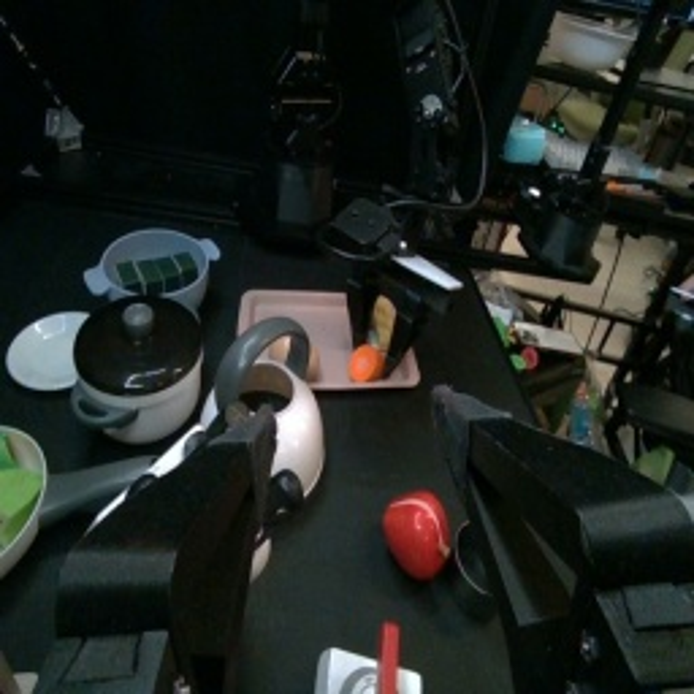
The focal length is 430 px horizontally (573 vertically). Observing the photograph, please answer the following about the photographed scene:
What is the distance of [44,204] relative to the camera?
605mm

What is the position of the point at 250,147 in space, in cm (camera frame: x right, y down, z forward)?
(-17.0, -26.5, 73.8)

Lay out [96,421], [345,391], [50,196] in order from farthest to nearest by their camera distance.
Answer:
[50,196]
[345,391]
[96,421]

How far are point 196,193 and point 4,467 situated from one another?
0.435m

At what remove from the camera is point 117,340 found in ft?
1.205

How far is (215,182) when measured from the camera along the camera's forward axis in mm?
712

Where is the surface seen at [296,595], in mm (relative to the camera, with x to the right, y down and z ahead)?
(-40, 144, 332)

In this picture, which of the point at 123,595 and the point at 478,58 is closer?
the point at 123,595

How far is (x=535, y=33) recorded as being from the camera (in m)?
0.649

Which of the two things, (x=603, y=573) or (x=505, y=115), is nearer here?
(x=603, y=573)

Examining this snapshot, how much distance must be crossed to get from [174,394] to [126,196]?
0.376 meters

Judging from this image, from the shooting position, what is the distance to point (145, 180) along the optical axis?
677 mm

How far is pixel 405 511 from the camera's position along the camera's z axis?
1.116ft

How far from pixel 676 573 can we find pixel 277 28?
0.723 meters

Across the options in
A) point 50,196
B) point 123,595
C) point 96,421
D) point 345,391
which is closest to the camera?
point 123,595

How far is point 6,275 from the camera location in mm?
501

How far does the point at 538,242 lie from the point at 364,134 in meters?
0.337

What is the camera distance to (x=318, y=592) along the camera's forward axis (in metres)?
0.336

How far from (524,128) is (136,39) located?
73.2 cm

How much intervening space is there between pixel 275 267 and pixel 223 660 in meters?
0.531

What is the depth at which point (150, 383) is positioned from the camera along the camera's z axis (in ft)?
1.172

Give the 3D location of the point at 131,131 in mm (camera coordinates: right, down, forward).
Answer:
(-370, -280, 718)

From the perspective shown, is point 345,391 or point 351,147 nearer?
point 345,391
